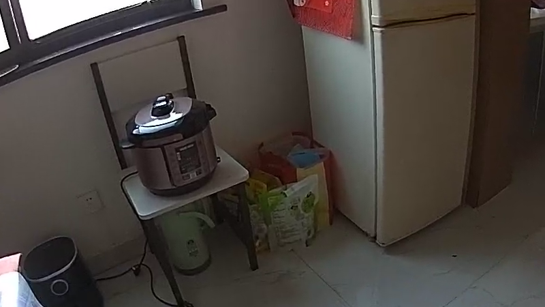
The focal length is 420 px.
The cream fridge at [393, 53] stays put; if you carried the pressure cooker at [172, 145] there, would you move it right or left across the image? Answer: right
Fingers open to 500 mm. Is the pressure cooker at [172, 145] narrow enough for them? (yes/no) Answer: yes
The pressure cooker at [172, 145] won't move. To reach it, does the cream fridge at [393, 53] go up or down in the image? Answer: down
